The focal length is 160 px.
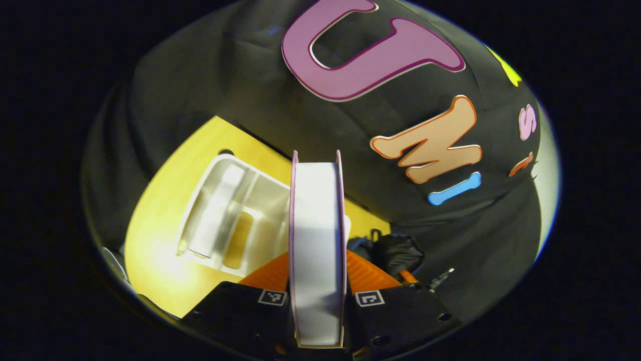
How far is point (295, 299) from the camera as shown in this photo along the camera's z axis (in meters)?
0.080

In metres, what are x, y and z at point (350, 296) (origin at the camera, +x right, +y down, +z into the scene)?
(0.018, 0.075, 0.072)

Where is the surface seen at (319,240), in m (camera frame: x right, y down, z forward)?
(0.000, 0.043, 0.100)

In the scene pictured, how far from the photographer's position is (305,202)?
0.111 meters

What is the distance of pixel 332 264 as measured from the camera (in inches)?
3.64

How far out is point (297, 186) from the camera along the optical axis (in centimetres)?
11.7

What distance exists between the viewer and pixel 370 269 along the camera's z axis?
95 mm

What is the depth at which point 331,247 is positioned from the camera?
0.098 metres

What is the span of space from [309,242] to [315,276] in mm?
27

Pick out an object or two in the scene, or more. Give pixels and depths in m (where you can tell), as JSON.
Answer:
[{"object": "yellow table", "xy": [160, 235]}, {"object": "book", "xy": [316, 240], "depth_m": 0.100}, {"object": "white bookshelf", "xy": [228, 213]}]

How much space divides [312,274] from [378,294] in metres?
0.045

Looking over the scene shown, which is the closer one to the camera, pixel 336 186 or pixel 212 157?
pixel 336 186

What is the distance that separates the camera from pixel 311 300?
0.080m

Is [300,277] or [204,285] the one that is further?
[204,285]

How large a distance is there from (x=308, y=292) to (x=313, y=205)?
0.230 ft

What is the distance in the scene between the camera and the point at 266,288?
74 millimetres

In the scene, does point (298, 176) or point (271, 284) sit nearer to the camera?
point (271, 284)
